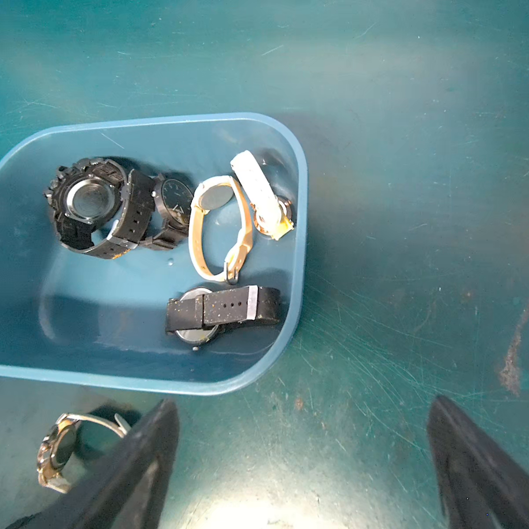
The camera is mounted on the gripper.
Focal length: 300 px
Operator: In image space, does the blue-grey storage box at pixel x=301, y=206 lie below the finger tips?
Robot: no
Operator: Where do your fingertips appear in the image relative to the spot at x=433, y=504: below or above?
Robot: above
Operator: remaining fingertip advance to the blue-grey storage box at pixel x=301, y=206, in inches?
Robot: around 4.3in
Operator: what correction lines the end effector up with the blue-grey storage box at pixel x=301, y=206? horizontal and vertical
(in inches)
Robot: right: 0.1in, then up: 1.3in
